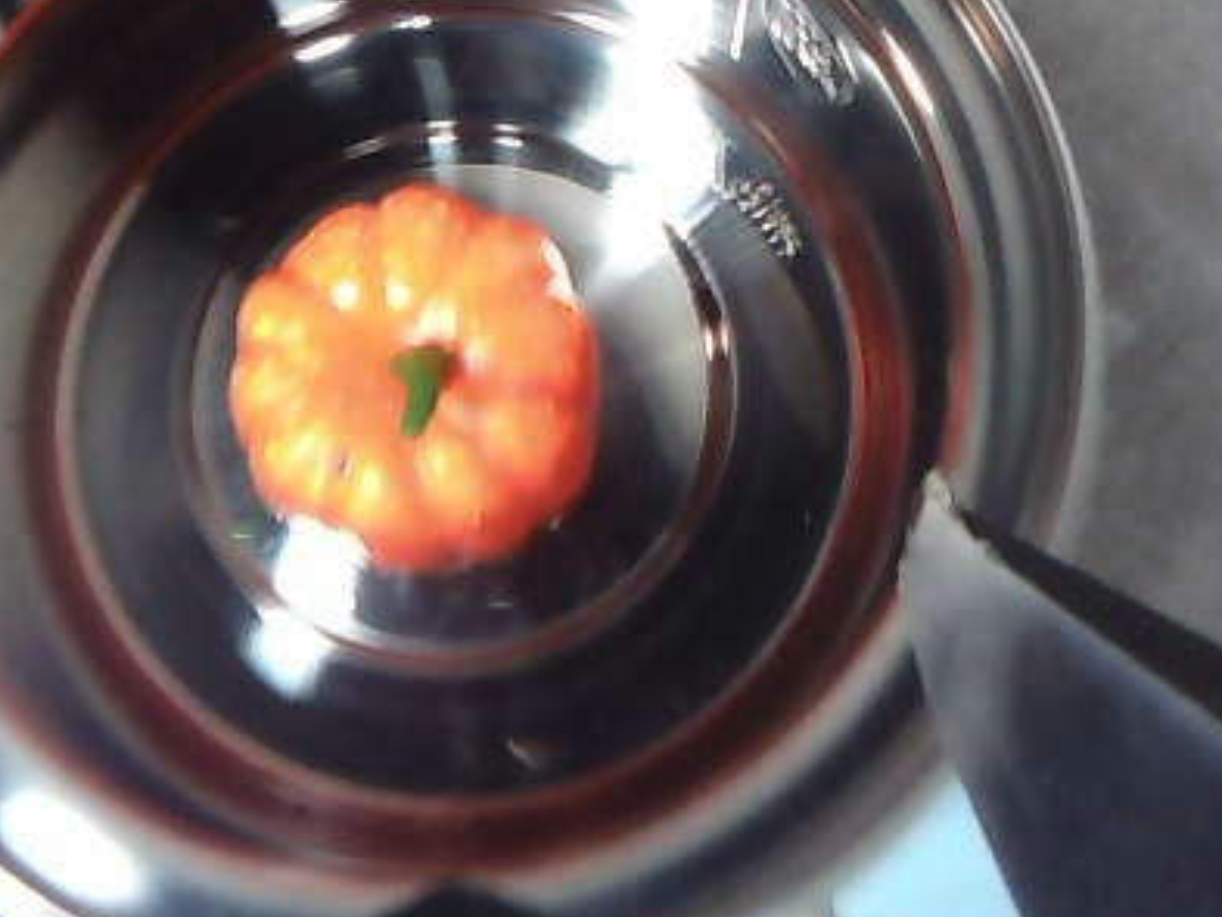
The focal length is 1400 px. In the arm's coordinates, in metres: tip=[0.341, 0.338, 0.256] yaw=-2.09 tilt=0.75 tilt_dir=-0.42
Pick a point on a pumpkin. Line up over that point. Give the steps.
Pumpkin: pixel (415, 377)
Spot straight below the gripper: (506, 683)
Gap right in the image ≈ -0.015 m
Gap up in the image ≈ 0.051 m
Image right, in the arm's axes = (cos(yaw), sin(yaw)) = (cos(-2.09), sin(-2.09)) = (-0.496, -0.868)
Image up, in the arm's axes = (-sin(yaw), cos(yaw)) = (0.868, -0.496)
Move = gap right × image right + gap up × image up = -0.015 × (-0.496, -0.868) + 0.051 × (0.868, -0.496) = (0.052, -0.012) m
Target = tip + move = (0.341, 0.338) + (0.052, -0.012) = (0.393, 0.326) m
Length of the move = √(0.052² + (-0.012)²) = 0.053 m
Already lined up (within 0.02 m)? 0.053 ≥ 0.02, so no
